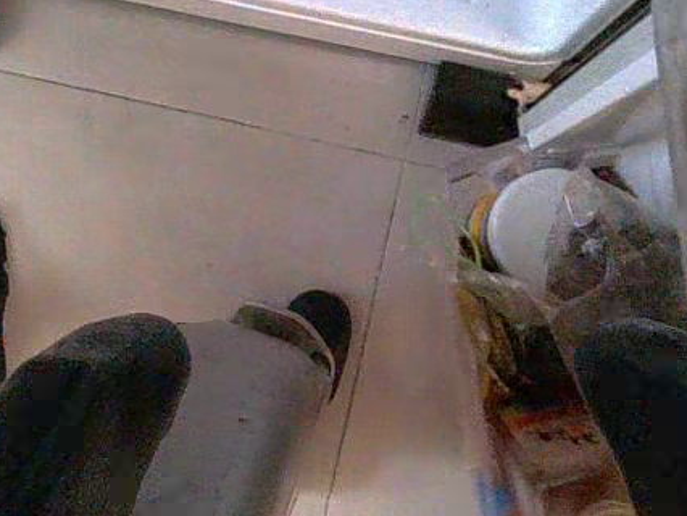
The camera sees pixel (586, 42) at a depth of 434 mm.
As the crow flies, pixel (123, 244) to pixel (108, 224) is 22 mm.
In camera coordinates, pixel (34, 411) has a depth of 70 mm.
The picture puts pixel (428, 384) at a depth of 614 mm.
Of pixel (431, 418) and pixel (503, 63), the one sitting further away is pixel (431, 418).
